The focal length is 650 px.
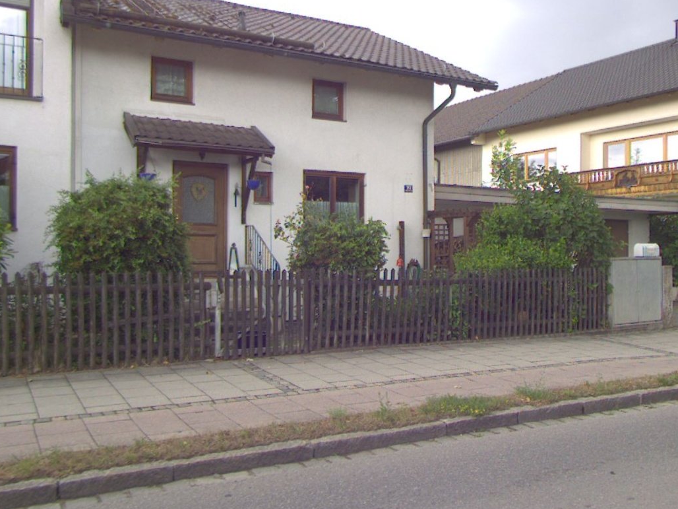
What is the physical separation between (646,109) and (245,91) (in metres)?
17.2

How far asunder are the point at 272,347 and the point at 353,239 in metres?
1.75

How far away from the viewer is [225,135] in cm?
1142

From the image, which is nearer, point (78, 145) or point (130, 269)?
point (130, 269)

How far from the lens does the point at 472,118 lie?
32.4m

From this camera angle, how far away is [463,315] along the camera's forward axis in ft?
33.4

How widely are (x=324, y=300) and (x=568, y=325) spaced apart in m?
4.46

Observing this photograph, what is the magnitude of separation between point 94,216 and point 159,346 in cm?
157

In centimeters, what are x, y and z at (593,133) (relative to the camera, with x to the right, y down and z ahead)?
(1038, -473, 2625)

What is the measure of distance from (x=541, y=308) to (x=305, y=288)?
4.65 m

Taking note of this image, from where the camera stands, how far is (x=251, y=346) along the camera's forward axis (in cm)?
783

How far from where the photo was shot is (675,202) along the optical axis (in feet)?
62.2

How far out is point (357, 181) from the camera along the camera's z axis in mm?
13748

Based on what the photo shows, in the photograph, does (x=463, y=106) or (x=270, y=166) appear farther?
(x=463, y=106)

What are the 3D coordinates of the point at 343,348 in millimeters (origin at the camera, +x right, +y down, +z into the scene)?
(60, 1142, 8195)

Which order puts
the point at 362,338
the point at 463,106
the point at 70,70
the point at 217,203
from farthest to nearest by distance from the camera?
the point at 463,106 → the point at 217,203 → the point at 70,70 → the point at 362,338

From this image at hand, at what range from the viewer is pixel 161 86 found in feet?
38.8

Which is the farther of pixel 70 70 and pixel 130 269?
pixel 70 70

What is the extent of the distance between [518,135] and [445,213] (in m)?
16.1

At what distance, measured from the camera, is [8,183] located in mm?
10239

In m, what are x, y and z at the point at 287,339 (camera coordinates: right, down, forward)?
(-0.78, 1.23, 9.82)

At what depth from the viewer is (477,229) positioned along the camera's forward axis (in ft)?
35.8

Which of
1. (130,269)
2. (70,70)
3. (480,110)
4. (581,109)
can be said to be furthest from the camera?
(480,110)
